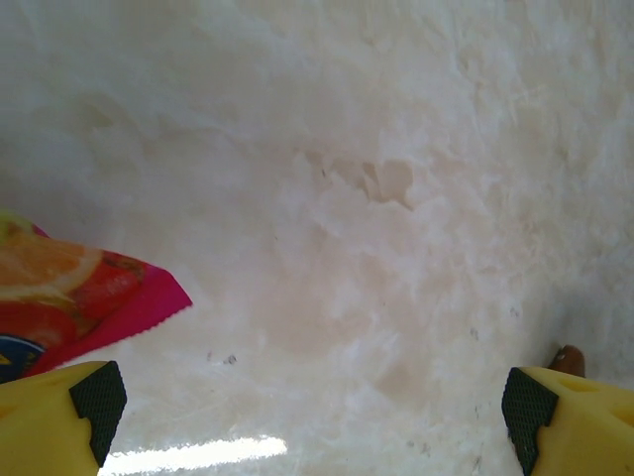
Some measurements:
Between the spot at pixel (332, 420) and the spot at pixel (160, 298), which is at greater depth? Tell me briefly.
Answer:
The spot at pixel (332, 420) is the more distant one.
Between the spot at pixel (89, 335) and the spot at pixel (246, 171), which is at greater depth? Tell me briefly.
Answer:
The spot at pixel (246, 171) is the more distant one.
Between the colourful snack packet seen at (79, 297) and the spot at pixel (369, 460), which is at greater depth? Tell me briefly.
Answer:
The spot at pixel (369, 460) is the more distant one.
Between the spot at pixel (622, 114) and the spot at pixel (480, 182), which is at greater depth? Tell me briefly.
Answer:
The spot at pixel (622, 114) is the more distant one.
